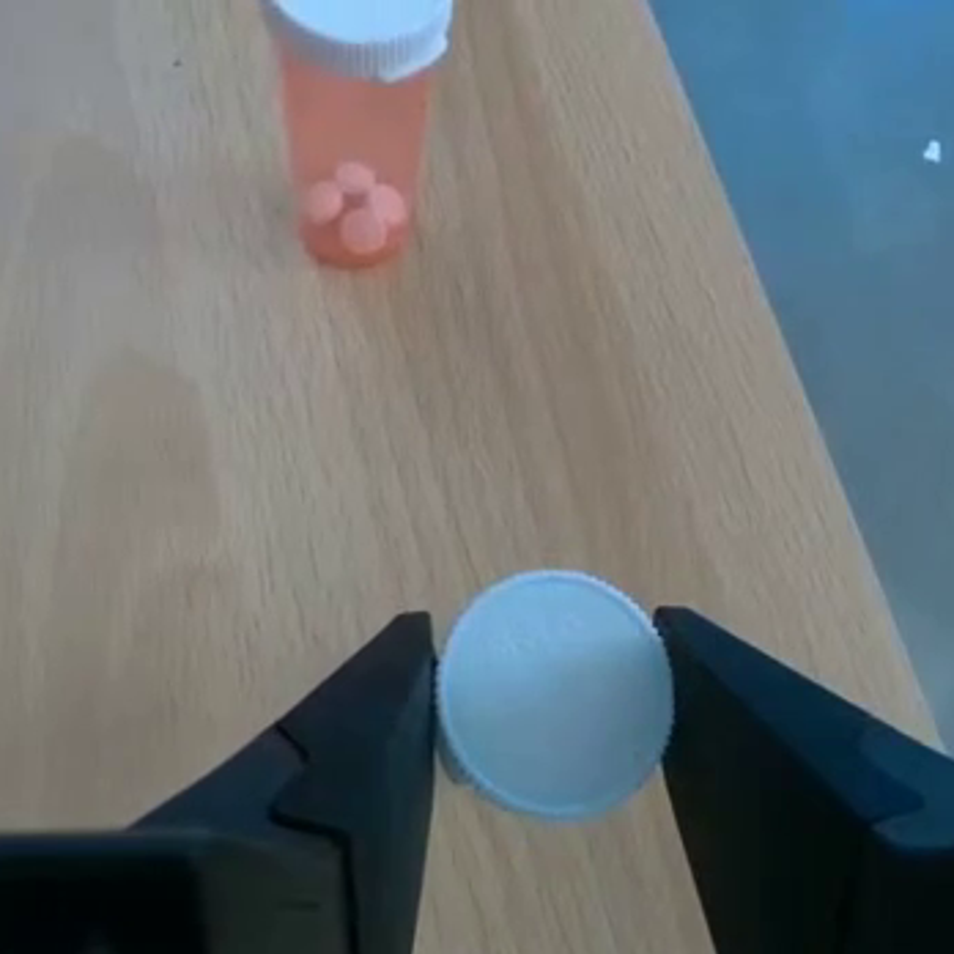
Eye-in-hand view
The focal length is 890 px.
Query: The small orange bottle: move left or right to align with the gripper?
Result: right
Query: In the wrist camera's frame, what's the left/right, up/down and forward/back translation from the white cap at (x=552, y=686) to the small orange bottle at (x=363, y=45)? Roughly is fine.
Result: left: 0.02 m, up: 0.08 m, forward: 0.02 m
